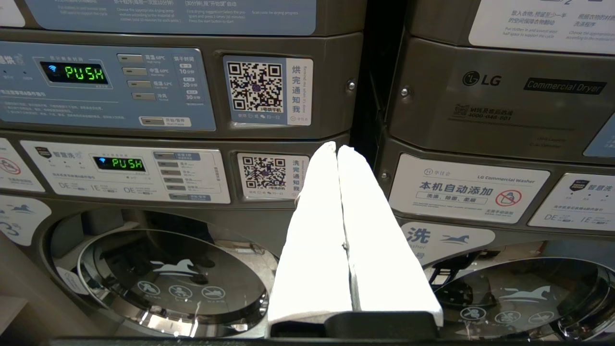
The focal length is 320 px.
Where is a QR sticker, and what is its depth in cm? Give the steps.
Position in the image: (255, 77)
Edges: (229, 86), (283, 88)
Size in the image = sqrt((283 - 229)^2 + (88 - 86)^2) = 54 px
Real size: about 6.2 cm
Distance = focal length * real size / size in the image = 320 * 6.2 / 54 = 36.7 cm
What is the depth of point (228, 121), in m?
0.395
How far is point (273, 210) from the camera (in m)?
0.505
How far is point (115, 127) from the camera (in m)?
0.398
